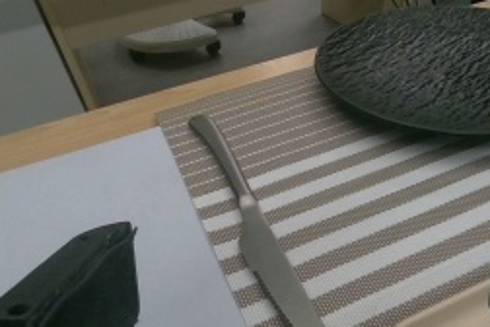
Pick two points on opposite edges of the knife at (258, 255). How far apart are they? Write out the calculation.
Physical span: about 1.9 cm
Edge pixels: (247, 262), (278, 245)
Span in the image = sqrt((278 - 247)^2 + (262 - 245)^2) = 35 px
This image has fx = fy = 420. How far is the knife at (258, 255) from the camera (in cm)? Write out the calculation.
Depth = focal length * physical span / span in the image = 420 * 1.9 / 35 = 22.8 cm
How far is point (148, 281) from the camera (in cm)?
22.7
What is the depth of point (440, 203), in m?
0.25
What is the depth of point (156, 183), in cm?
28.5
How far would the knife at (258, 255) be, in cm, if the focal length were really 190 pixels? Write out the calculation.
Depth = focal length * physical span / span in the image = 190 * 1.9 / 35 = 10.3 cm
